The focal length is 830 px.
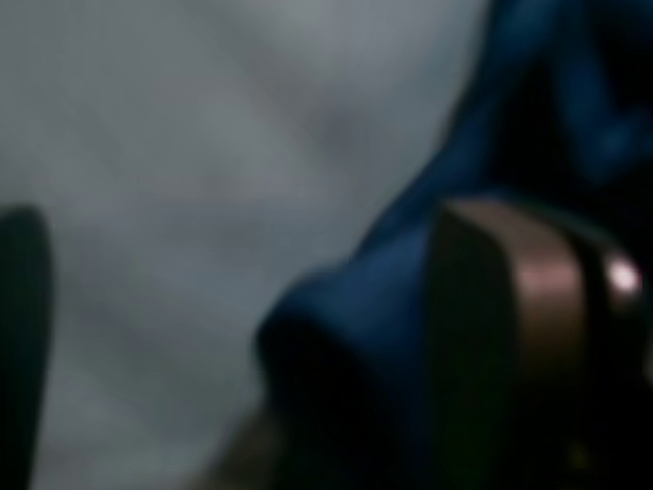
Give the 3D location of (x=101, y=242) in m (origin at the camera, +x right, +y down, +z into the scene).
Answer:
(-0.051, 0.000, 0.188)

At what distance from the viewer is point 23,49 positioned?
190mm

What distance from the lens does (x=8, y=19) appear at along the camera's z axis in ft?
0.623

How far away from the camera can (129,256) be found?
0.621ft

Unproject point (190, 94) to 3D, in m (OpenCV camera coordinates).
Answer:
(-0.034, -0.036, 0.205)

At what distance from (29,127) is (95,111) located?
1.6cm

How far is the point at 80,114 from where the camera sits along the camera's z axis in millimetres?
192

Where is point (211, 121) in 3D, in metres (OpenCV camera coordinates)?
(-0.028, -0.029, 0.206)

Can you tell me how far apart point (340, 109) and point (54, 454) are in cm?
11.2

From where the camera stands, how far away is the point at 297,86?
21.8 cm

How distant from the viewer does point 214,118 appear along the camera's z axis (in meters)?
0.206

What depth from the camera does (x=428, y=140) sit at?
0.230 m

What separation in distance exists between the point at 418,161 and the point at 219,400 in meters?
0.084

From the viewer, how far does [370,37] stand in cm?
23.0

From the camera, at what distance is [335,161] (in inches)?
8.56
